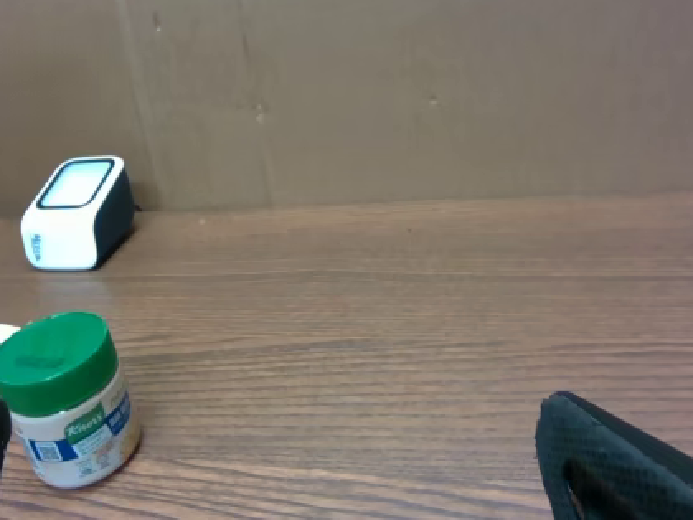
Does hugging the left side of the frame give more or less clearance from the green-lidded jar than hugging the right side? less
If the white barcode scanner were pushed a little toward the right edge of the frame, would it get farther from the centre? no
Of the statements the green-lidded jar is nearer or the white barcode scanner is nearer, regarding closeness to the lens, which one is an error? the white barcode scanner is nearer
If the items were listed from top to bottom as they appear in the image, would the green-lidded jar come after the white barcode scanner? yes
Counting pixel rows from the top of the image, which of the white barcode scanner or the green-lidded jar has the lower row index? the white barcode scanner
